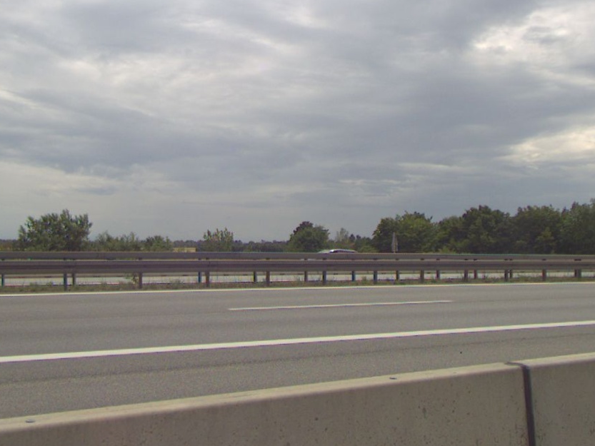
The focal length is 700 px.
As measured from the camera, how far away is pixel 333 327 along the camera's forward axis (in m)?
10.9

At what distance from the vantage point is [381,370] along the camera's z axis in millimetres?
7791

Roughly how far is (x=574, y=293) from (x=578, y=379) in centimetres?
1510

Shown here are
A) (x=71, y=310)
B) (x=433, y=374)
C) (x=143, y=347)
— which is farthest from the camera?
(x=71, y=310)

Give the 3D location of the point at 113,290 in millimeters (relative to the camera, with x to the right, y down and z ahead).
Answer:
(-4100, 1435, 15251)

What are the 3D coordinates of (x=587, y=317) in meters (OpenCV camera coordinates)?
(5.04, 1.62, 13.23)

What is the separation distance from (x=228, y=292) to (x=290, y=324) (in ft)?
17.2

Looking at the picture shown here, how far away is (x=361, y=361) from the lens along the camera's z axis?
800cm

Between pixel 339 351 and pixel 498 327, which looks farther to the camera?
pixel 498 327

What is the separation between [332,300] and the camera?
14661 millimetres

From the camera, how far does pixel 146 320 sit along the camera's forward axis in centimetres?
1072

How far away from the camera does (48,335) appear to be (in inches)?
353

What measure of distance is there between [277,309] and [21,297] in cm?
515

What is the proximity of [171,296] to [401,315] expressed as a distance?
4.89m

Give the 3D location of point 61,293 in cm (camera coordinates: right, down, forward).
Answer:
(-497, 142, 1427)

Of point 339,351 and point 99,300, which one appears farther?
point 99,300

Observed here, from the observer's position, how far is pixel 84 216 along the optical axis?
51.0m

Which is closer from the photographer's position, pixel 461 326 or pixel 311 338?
pixel 311 338

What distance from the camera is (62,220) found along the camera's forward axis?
50.5 meters

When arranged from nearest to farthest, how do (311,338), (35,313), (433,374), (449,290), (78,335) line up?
(433,374) < (78,335) < (311,338) < (35,313) < (449,290)

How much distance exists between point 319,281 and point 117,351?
38.7 ft

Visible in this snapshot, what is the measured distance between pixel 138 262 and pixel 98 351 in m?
9.97

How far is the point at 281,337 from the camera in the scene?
964 centimetres
